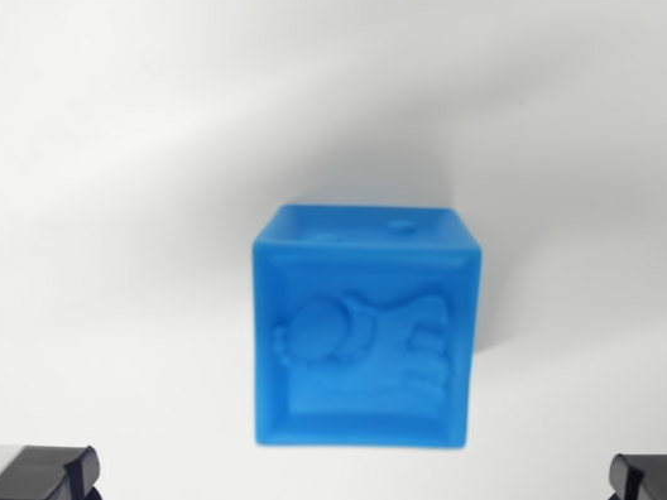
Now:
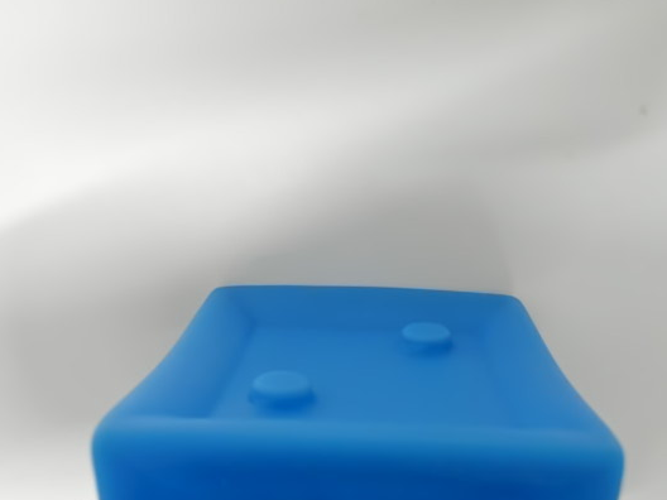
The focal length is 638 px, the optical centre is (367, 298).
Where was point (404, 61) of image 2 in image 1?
[389, 77]
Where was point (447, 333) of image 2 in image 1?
[412, 226]
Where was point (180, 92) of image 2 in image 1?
[266, 95]
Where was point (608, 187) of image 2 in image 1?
[503, 148]
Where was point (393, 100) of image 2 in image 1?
[383, 99]
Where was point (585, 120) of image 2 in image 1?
[489, 110]
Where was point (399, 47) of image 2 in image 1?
[386, 70]
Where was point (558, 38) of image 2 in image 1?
[472, 66]
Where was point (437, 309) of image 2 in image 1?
[408, 217]
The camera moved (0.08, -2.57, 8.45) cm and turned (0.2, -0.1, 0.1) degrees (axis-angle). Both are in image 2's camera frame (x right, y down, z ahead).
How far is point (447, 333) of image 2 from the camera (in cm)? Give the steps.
Match in image 1: (412, 226)
Lens distortion: small
Without the rotation = (412, 226) rotated by (-0.2, 0.1, -0.1) degrees = (413, 228)
Shift in y = 228 − 333 = -105 px
Pixels from centre = 228 − 298 = -70 px
Depth = (focal length × move down − pixels from centre × move ahead) / shift = (638 × (-2.57) − (-70) × 8.45) / (-105) = (-1639.66 − (-591.5)) / (-105) = -1048.16 / (-105) = 10.0 cm
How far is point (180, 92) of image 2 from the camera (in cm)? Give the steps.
Match in image 1: (266, 95)
Lens distortion: small
Without the rotation = (266, 95) rotated by (-0.2, 0.1, -0.1) degrees = (267, 98)
Shift in x = 267 − 180 = 87 px
Pixels from centre = 267 − 367 = -100 px
Depth = (focal length × move right − pixels from centre × move ahead) / shift = (638 × 0.08 − (-100) × 8.45) / 87 = (51.04 − (-845)) / 87 = 896.04 / 87 = 10.3 cm
